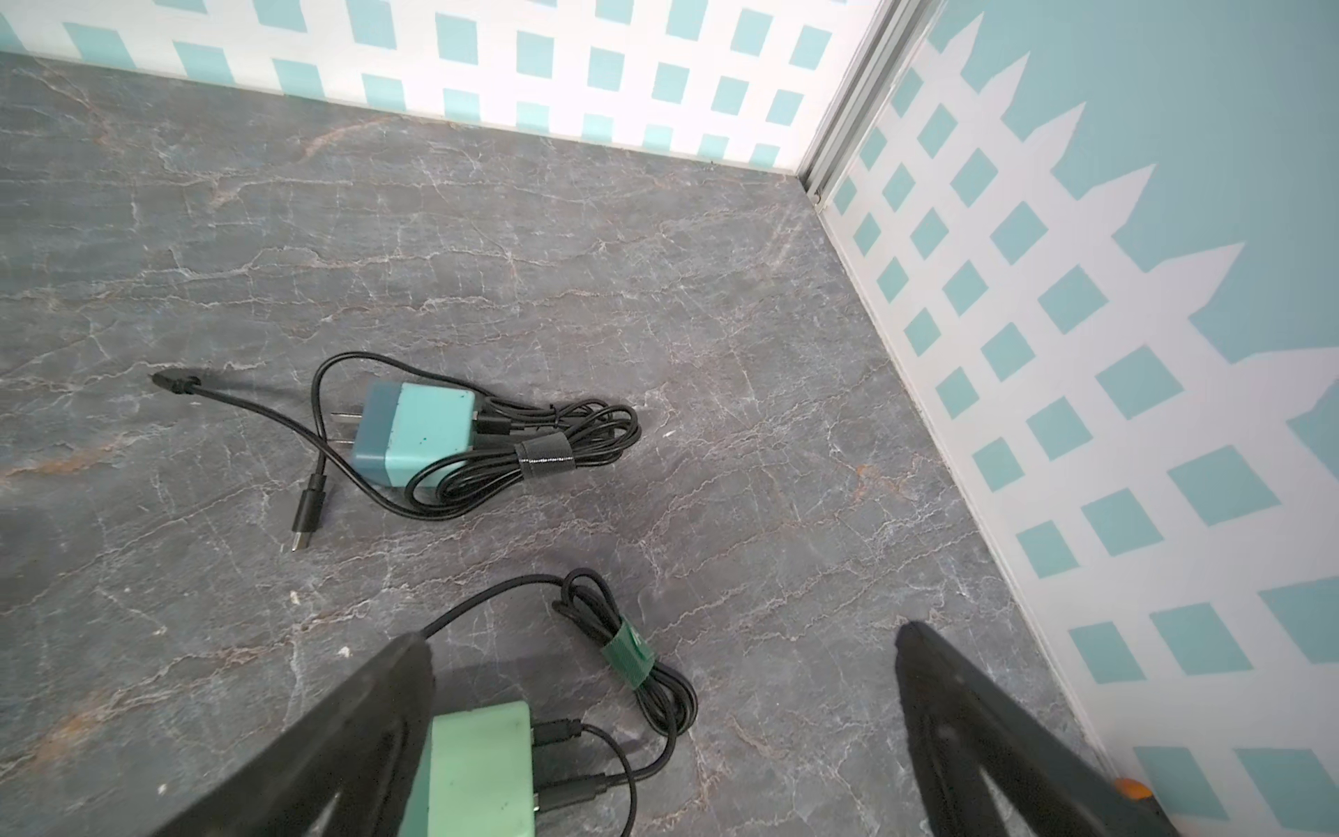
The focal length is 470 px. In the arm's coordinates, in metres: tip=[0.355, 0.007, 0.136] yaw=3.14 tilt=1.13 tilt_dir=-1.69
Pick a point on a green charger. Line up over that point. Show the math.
Green charger: at (482, 768)
Spot straight below the gripper: (585, 729)
Gap right in the image ≈ -0.036 m
Gap up in the image ≈ -0.013 m
Image right, in the arm's axes = (cos(yaw), sin(yaw)) = (cos(3.14), sin(3.14)) = (-1.000, 0.002)
Image up, in the arm's axes = (-sin(yaw), cos(yaw)) = (-0.002, -1.000)
Move = gap right · image right + gap up · image up = -0.036 · (-1.000, 0.002) + (-0.013) · (-0.002, -1.000) = (0.036, 0.013) m
New position = tip + move = (0.355, 0.007) + (0.036, 0.013) = (0.391, 0.020) m
Distance to move = √(0.036² + 0.013²) = 0.038 m
Already lined up (within 0.02 m)? 0.038 ≥ 0.02, so no
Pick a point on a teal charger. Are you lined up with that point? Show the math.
Teal charger: at (420, 434)
Spot straight below the gripper: (585, 729)
Gap right in the image ≈ -0.089 m
Gap up in the image ≈ 0.101 m
Image right, in the arm's axes = (cos(yaw), sin(yaw)) = (cos(3.14), sin(3.14)) = (-1.000, 0.002)
Image up, in the arm's axes = (-sin(yaw), cos(yaw)) = (-0.002, -1.000)
Move = gap right · image right + gap up · image up = -0.089 · (-1.000, 0.002) + 0.101 · (-0.002, -1.000) = (0.089, -0.101) m
New position = tip + move = (0.355, 0.007) + (0.089, -0.101) = (0.444, -0.094) m
Distance to move = √(0.089² + (-0.101)²) = 0.135 m
Lined up (within 0.02 m)? 0.135 ≥ 0.02, so no
